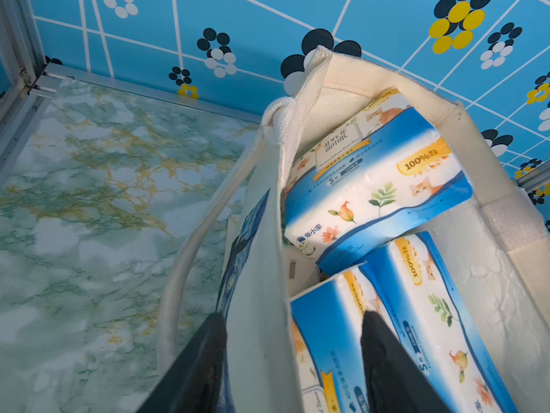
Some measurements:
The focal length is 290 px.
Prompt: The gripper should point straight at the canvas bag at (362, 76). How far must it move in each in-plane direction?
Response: 0.061 m to the right, 0.040 m up.

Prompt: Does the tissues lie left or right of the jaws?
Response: Right.

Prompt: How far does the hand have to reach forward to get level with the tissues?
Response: 0.116 m.

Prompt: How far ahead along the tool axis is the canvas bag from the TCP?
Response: 0.182 m.

